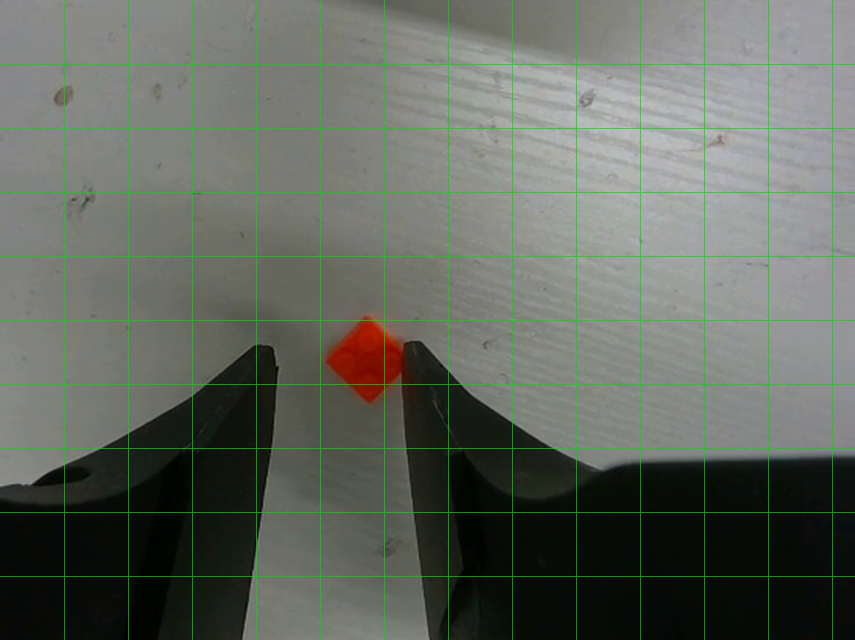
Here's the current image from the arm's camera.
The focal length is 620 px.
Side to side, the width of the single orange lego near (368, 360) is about 17 millimeters.
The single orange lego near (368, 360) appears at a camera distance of 155 millimeters.
